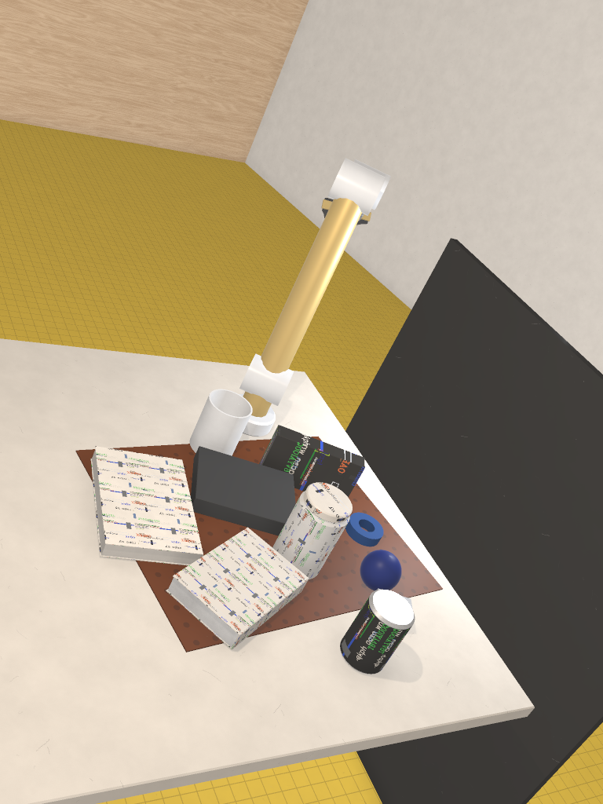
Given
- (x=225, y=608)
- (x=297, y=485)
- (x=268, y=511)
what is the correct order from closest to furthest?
(x=225, y=608), (x=268, y=511), (x=297, y=485)

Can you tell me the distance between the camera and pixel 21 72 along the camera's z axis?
4325 mm

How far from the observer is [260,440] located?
1.65 meters

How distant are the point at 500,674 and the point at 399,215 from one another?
11.698 feet

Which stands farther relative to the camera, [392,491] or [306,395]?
[392,491]

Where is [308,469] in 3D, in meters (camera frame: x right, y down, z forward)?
(0.014, 0.123, 1.546)

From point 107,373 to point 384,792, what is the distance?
3.781ft

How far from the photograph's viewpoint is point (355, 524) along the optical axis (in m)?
1.52

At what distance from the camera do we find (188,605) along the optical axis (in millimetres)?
1219

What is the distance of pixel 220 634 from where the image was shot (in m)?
1.20

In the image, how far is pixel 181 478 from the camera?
1412 mm

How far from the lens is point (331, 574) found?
4.635ft

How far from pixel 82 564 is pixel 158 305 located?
2357 millimetres

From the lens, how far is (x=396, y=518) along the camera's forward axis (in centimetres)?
162.8

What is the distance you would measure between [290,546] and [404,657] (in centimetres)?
24.7

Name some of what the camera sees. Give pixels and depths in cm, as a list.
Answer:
- can (377, 631): 121.8 cm
- mug (220, 424): 149.0 cm

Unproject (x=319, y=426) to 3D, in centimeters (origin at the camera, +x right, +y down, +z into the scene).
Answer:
(3.7, 5.2, 178.8)

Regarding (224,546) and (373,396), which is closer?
(224,546)
